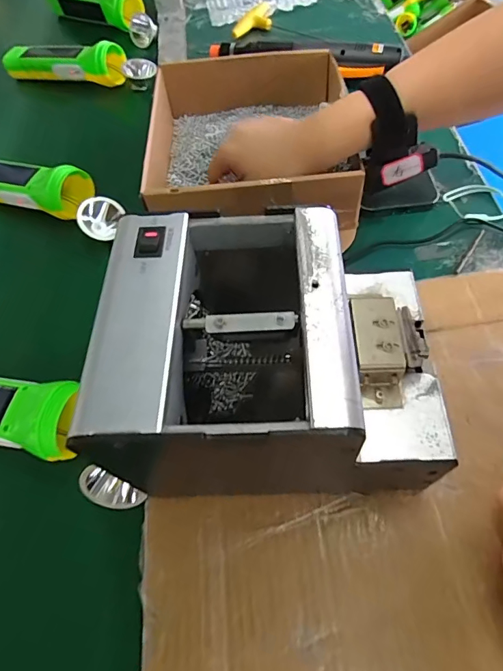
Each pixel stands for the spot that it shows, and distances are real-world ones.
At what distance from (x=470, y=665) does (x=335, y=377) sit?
0.641 ft

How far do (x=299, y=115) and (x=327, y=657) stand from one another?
493 millimetres

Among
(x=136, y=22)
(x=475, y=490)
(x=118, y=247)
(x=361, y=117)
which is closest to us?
(x=118, y=247)

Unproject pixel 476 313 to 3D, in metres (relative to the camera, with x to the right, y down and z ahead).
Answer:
(0.187, -0.019, 0.357)

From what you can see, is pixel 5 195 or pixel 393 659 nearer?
pixel 393 659

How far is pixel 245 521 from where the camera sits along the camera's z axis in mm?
306

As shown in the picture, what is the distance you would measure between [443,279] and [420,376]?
154 mm

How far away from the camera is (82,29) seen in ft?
2.19

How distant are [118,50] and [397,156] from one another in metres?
0.41

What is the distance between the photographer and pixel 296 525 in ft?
0.99

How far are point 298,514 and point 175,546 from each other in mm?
81

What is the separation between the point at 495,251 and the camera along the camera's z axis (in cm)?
38.3

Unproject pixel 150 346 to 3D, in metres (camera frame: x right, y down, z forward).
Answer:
(-0.047, 0.004, 0.212)

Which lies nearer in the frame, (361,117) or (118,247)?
(118,247)

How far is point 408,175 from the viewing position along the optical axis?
386 mm

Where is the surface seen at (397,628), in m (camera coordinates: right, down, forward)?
(0.086, 0.167, 0.274)

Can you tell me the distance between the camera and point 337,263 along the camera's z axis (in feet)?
0.73

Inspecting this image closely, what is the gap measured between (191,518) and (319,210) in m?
0.22

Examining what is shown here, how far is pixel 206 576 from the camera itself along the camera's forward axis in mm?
296

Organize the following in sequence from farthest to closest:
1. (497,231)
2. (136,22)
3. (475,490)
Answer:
1. (136,22)
2. (497,231)
3. (475,490)

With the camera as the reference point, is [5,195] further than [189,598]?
Yes

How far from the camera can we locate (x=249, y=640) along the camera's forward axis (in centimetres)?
27.8

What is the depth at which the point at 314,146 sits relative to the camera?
0.35 metres
